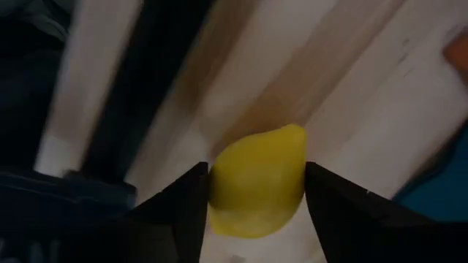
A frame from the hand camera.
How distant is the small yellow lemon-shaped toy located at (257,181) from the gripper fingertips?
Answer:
roughly 0.021 metres
